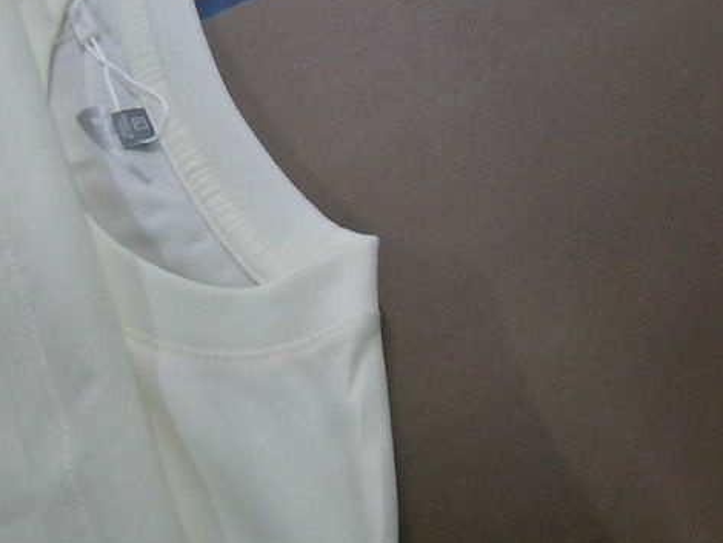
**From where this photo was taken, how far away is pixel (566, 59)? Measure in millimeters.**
The depth is 229 millimeters.

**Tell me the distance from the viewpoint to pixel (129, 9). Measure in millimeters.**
Looks like 246 millimeters.

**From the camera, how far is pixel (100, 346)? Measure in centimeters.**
20.2 centimeters, roughly.

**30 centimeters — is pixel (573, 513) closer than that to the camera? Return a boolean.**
True

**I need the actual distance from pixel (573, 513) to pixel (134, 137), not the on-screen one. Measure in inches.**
Just about 6.8 inches.

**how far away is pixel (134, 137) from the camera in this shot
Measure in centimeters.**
The depth is 23.1 centimeters.

